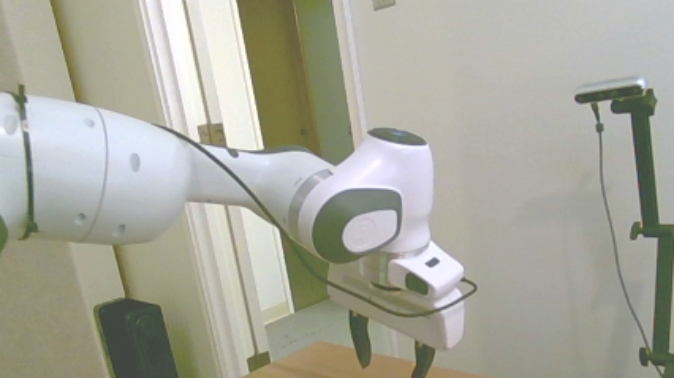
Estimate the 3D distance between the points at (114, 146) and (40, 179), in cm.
5.6
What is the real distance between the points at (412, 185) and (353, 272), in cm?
17.0
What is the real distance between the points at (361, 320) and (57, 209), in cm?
45.0
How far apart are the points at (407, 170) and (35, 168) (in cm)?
35.5
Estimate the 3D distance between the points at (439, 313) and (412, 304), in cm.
4.7
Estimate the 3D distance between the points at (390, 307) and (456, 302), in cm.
9.2
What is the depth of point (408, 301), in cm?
76.8
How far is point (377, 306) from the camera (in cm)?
80.1
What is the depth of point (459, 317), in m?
0.753
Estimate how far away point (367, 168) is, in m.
0.654
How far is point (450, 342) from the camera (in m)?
0.751
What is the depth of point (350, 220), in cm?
63.1
